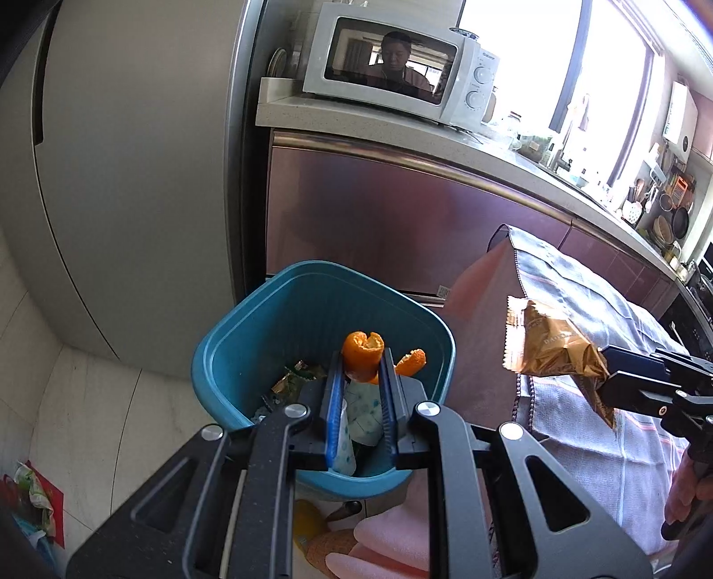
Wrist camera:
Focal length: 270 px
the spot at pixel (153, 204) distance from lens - 0.349 m.
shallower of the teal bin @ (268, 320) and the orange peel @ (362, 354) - The orange peel.
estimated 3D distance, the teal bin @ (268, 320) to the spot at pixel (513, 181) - 0.519 m.
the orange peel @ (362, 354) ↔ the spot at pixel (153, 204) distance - 0.455 m.
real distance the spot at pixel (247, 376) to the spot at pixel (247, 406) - 0.052 m.
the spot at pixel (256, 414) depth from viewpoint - 0.308 m.
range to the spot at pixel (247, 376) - 0.271 m.
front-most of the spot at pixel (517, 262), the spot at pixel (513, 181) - The spot at pixel (517, 262).
